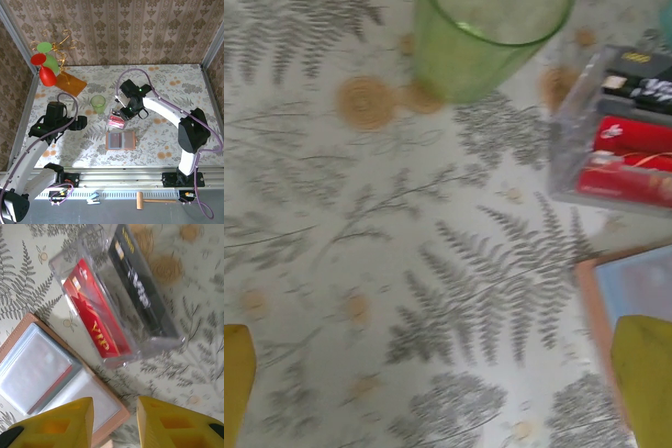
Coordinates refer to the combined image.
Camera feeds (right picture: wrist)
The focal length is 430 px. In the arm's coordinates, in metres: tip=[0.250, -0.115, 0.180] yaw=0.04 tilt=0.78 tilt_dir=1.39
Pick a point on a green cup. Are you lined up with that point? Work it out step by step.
Green cup: at (492, 10)
Going straight down, the gripper lands at: (370, 329)
Offset right in the picture ≈ 0.074 m
Offset up in the picture ≈ 0.204 m
Picture right, in the arm's axes = (cos(yaw), sin(yaw)) = (cos(0.04), sin(0.04)) = (0.999, 0.040)
Picture up, in the arm's axes = (-sin(yaw), cos(yaw)) = (-0.040, 0.999)
Move = offset right × picture right + offset up × picture up = 0.074 × (0.999, 0.040) + 0.204 × (-0.040, 0.999) = (0.066, 0.207) m
Goal = tip + move = (0.250, -0.115) + (0.066, 0.207) = (0.316, 0.092) m
Length of the move = √(0.066² + 0.207²) = 0.217 m
Lined up (within 0.02 m)? 0.217 ≥ 0.02, so no
